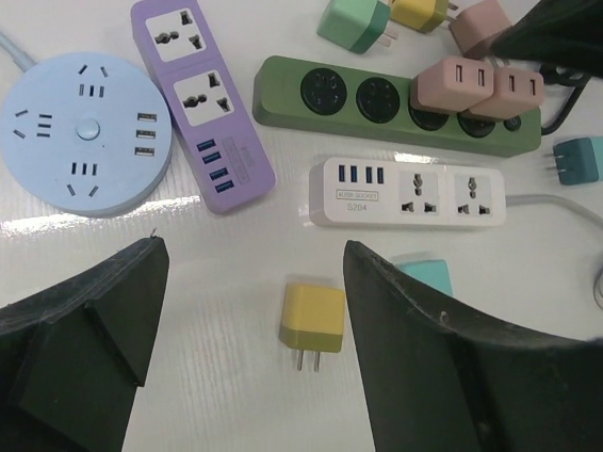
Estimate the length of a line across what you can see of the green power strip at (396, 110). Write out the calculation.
Real size ~ 5.1 cm
Edges: (392, 141), (401, 77)
Size in the image = sqrt((401 - 392)**2 + (141 - 77)**2) = 65 px
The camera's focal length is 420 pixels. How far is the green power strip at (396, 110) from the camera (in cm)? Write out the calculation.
Depth = focal length * real size / size in the image = 420 * 5.1 / 65 = 33.0 cm
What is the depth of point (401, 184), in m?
0.317
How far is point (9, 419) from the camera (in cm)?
6.5
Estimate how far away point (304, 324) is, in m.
0.290
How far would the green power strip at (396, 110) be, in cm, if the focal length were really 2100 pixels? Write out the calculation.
Depth = focal length * real size / size in the image = 2100 * 5.1 / 65 = 164.8 cm
